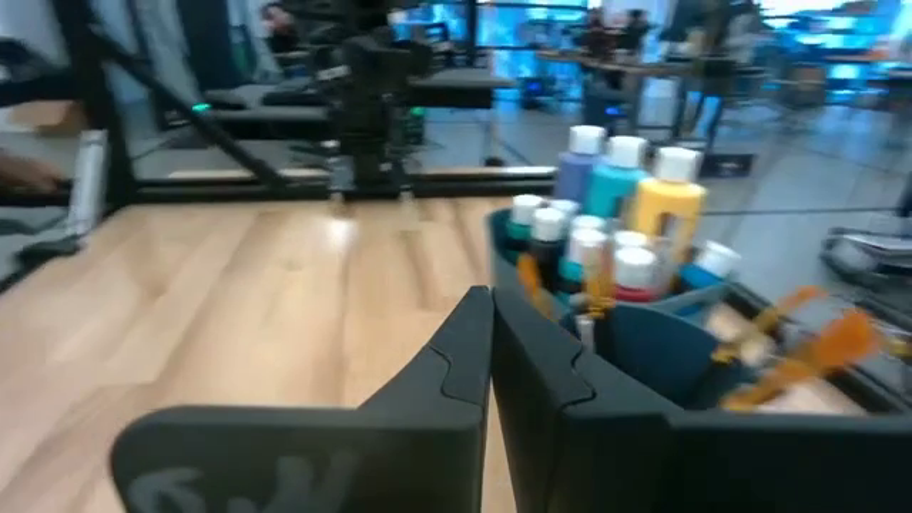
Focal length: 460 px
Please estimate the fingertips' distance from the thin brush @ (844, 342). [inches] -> 4.3 in
